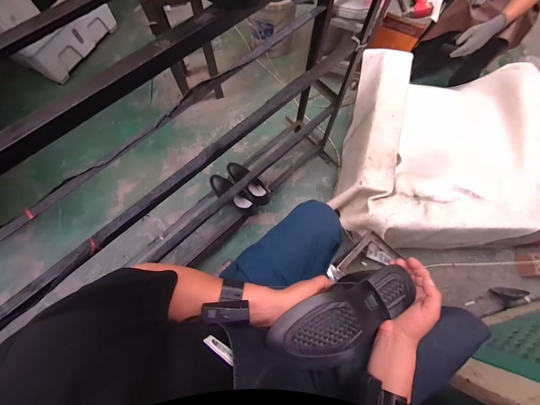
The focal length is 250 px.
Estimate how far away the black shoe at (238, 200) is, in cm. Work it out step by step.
Edge pixels: (211, 175), (251, 215)
Actual size across the line of sight ≈ 26.4 cm
Size in pixels = √((251 - 211)² + (215 - 175)²) = 57 px
Distance = focal length × actual size / size in pixels = 250 × 26.4 / 57 = 115.8 cm
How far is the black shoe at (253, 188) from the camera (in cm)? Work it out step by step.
Edge pixels: (230, 162), (266, 204)
Actual size across the line of sight ≈ 26.6 cm
Size in pixels = √((266 - 230)² + (204 - 162)²) = 55 px
Distance = focal length × actual size / size in pixels = 250 × 26.6 / 55 = 120.9 cm
